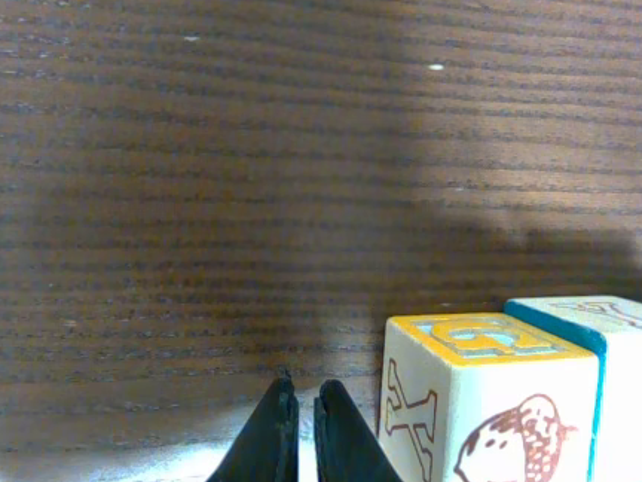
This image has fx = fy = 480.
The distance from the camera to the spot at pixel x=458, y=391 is 8 centimetres.
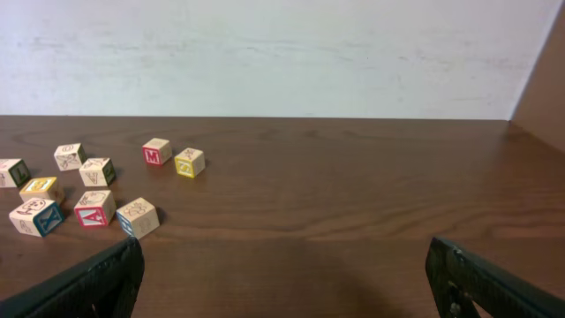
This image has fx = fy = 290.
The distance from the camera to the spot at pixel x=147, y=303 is 25 centimetres.
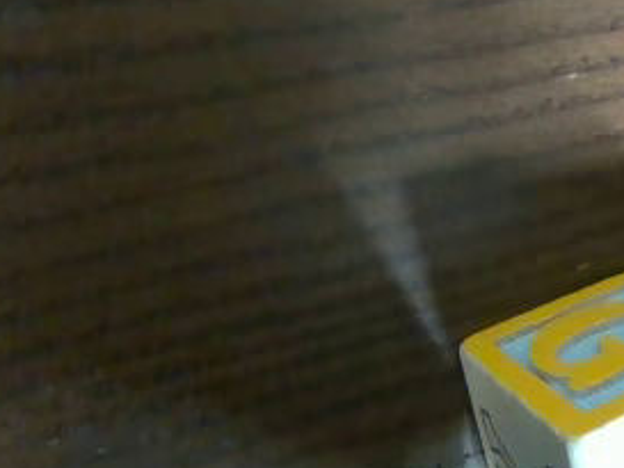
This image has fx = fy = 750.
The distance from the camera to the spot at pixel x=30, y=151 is 8 centimetres.
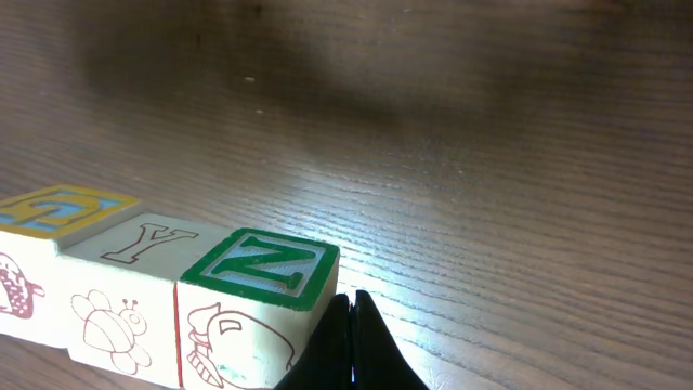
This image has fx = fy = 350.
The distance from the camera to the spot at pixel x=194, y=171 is 20 centimetres.
